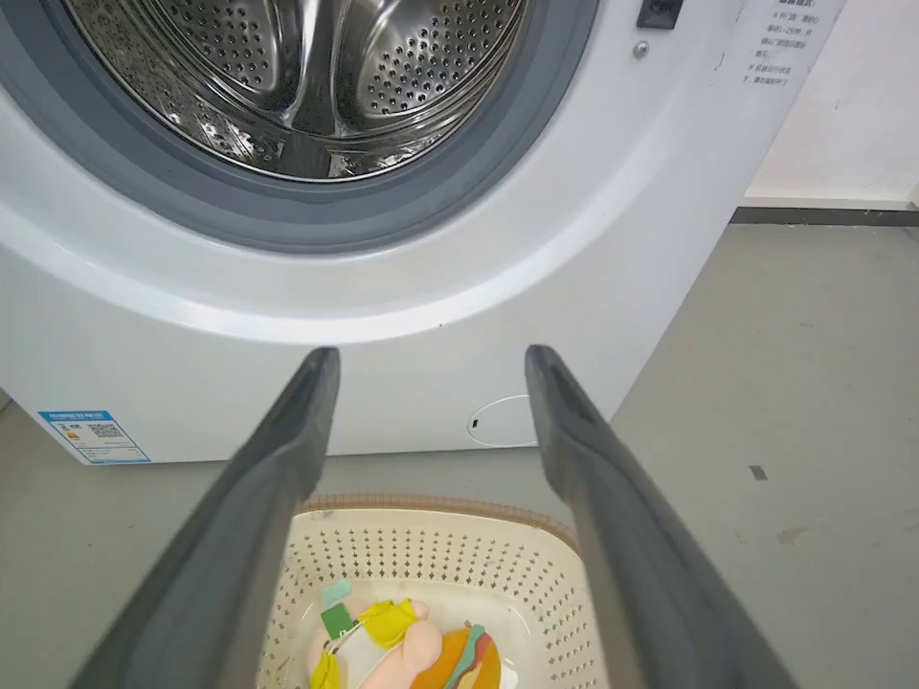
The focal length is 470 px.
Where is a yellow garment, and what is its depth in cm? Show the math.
Pixel: (389, 618)
Endpoints: (370, 636), (411, 605)
Apparent size = √((411 - 370)² + (636 - 605)²) = 51 px
Actual size ≈ 4.6 cm
Depth = focal length · actual size / apparent size = 470 · 4.6 / 51 = 42.4 cm
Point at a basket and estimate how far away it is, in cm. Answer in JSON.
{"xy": [478, 558], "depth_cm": 43.6}
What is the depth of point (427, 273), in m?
0.380
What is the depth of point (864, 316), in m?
0.811
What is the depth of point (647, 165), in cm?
30.7
